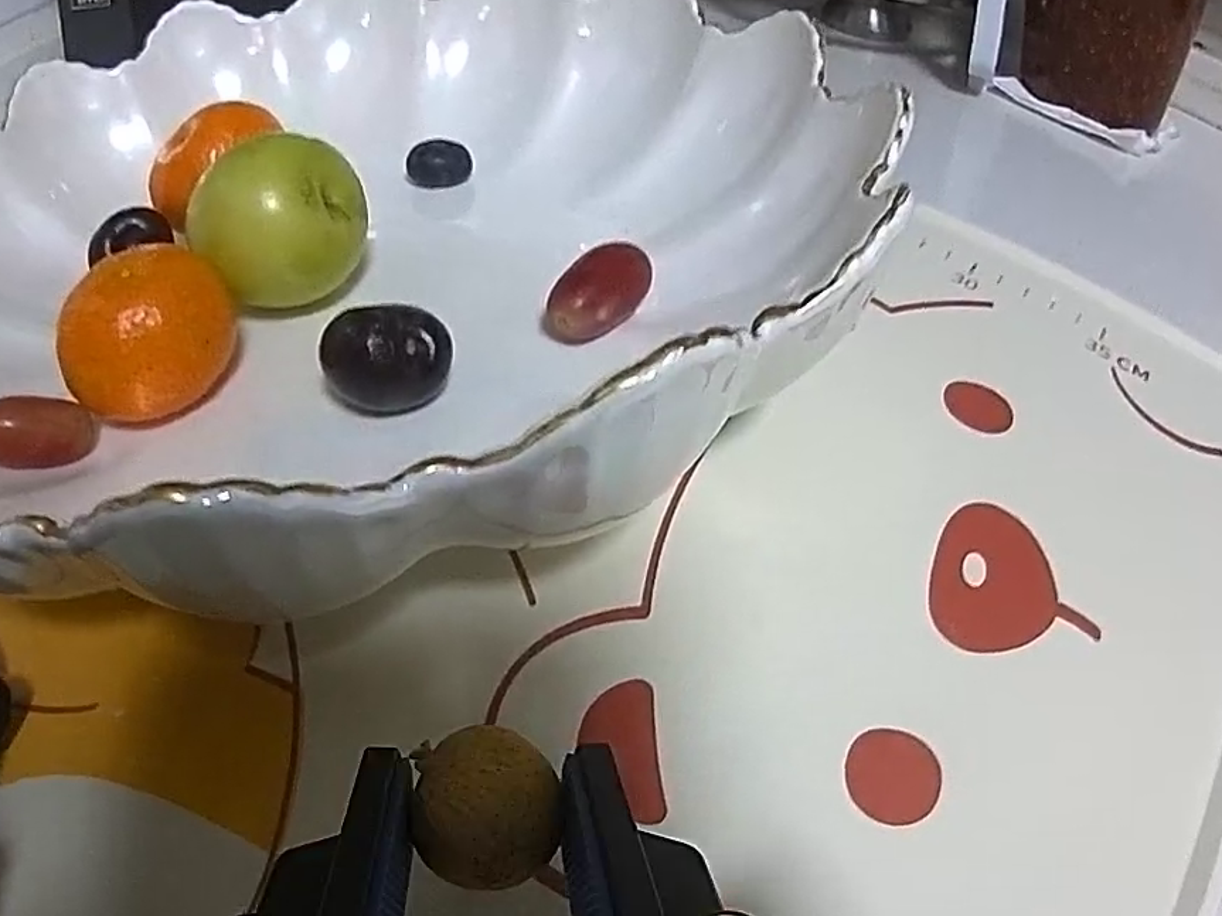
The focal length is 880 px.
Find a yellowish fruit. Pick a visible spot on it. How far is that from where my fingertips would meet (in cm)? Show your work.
Where the fingertips would meet: at (491, 783), depth ≈ 12.9 cm
Yellowish fruit: at (483, 810), depth ≈ 10.7 cm
Ahead = object depth - fingertip depth = 10.7 - 12.9 = -2.2 cm
Right of the fingertips ≈ -0.1 cm
Down from the fingertips ≈ -0.2 cm
Straight-line distance = √(ahead² + right² + down²) = √((-2.2)² + (-0.1)² + (-0.2)²) = 2.2 cm
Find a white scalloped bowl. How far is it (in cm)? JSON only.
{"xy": [609, 113], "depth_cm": 26.5}
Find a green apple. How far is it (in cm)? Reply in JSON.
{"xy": [278, 210], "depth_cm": 20.4}
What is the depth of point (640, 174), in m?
0.254
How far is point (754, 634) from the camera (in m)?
0.166
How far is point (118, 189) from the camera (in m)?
0.270
